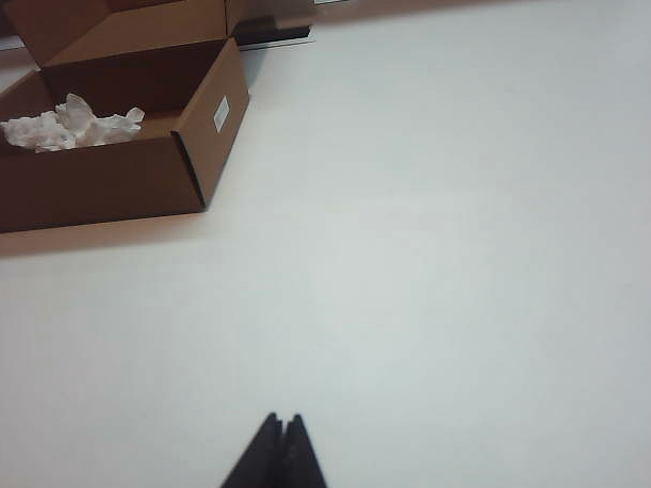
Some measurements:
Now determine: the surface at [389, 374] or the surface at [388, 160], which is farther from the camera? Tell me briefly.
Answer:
The surface at [388, 160], I'd say.
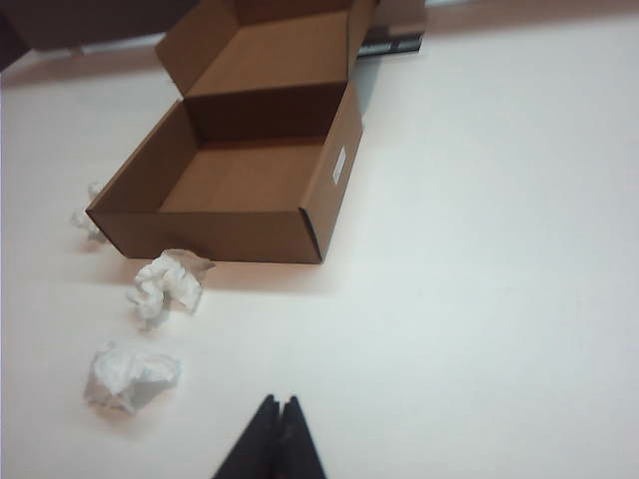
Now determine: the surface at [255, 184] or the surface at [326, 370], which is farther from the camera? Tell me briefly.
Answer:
The surface at [255, 184], I'd say.
